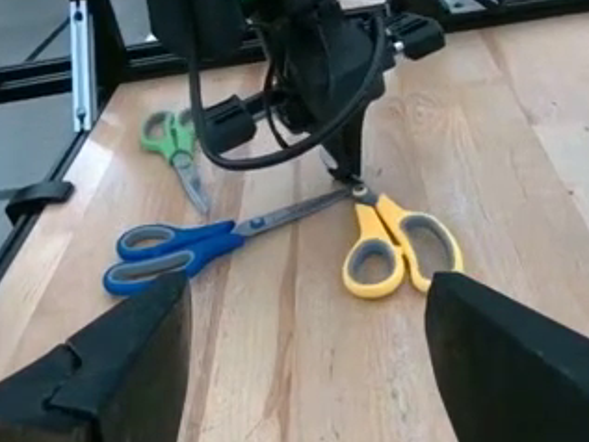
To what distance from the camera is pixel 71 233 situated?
18.73 inches

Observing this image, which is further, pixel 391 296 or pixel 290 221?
pixel 290 221

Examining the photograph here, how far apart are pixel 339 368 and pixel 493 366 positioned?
0.26 m

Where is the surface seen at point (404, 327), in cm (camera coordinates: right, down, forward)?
(6.1, 6.0, 35.1)

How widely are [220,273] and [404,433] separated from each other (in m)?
0.16

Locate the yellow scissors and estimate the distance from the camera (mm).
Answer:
[398, 246], 395 mm

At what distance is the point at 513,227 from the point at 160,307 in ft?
1.15

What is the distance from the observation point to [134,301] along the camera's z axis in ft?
0.30

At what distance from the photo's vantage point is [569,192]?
0.42m

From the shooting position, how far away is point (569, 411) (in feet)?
0.23

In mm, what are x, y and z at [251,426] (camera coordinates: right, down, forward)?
(-23, 106, 317)

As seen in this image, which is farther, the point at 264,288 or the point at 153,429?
the point at 264,288

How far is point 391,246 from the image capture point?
0.39 m

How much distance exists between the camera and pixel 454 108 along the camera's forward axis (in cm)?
52.5

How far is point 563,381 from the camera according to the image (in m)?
0.07

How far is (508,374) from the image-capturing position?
0.08 m

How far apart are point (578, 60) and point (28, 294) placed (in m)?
0.50

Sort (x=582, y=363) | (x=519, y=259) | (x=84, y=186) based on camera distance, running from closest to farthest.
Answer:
(x=582, y=363), (x=519, y=259), (x=84, y=186)
